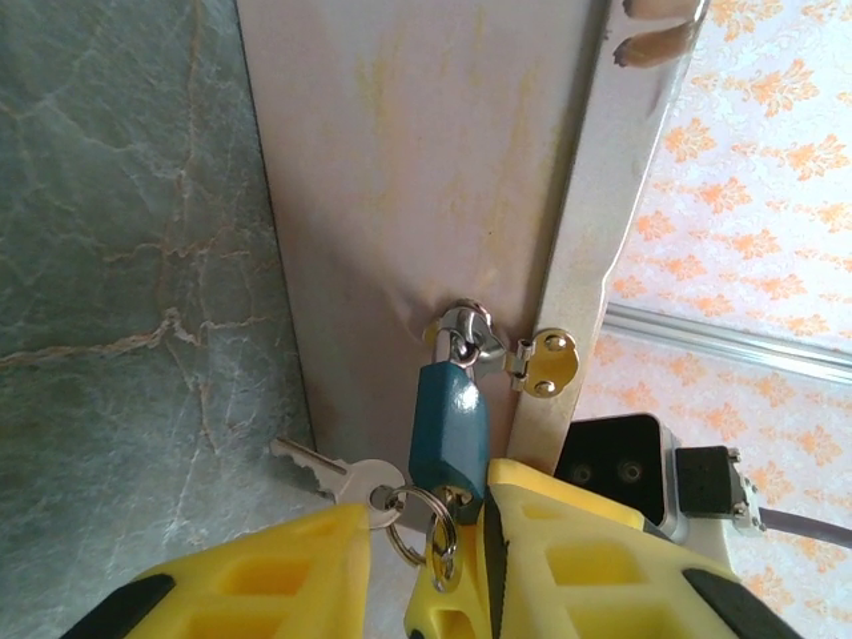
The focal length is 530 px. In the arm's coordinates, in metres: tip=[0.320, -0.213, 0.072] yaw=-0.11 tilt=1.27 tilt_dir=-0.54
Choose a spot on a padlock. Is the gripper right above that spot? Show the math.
Padlock: at (446, 426)
Going straight down, the gripper lands at: (142, 420)
Offset right in the picture ≈ 0.017 m
Offset up in the picture ≈ 0.003 m
Picture right, in the arm's axes = (cos(yaw), sin(yaw)) = (cos(-0.11), sin(-0.11)) = (0.994, -0.110)
Picture up, in the arm's axes = (-sin(yaw), cos(yaw)) = (0.110, 0.994)
Move = offset right × picture right + offset up × picture up = 0.017 × (0.994, -0.110) + 0.003 × (0.110, 0.994) = (0.017, 0.001) m
Target = tip + move = (0.320, -0.213) + (0.017, 0.001) = (0.337, -0.212) m
Distance to move = √(0.017² + 0.001²) = 0.017 m
Lined up (within 0.02 m)? 0.017 < 0.02, so yes
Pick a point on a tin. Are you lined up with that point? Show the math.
Tin: at (400, 160)
Going straight down, the gripper lands at: (142, 420)
Offset right in the picture ≈ 0.060 m
Offset up in the picture ≈ 0.031 m
Picture right, in the arm's axes = (cos(yaw), sin(yaw)) = (cos(-0.11), sin(-0.11)) = (0.994, -0.110)
Picture up, in the arm's axes = (-sin(yaw), cos(yaw)) = (0.110, 0.994)
Move = offset right × picture right + offset up × picture up = 0.060 × (0.994, -0.110) + 0.031 × (0.110, 0.994) = (0.063, 0.024) m
Target = tip + move = (0.320, -0.213) + (0.063, 0.024) = (0.383, -0.189) m
Distance to move = √(0.063² + 0.024²) = 0.067 m
Lined up (within 0.02 m)? 0.067 ≥ 0.02, so no
